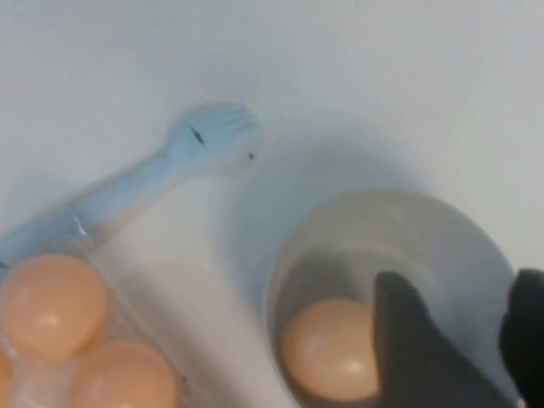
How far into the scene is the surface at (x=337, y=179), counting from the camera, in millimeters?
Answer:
about 306mm
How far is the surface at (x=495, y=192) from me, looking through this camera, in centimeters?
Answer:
about 31.5cm
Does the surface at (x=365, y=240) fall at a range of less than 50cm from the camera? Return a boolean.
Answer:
true
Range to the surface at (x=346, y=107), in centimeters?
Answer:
about 32.5cm
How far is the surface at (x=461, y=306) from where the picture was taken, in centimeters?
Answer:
about 25.9cm
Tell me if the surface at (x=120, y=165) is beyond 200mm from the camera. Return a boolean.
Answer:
true
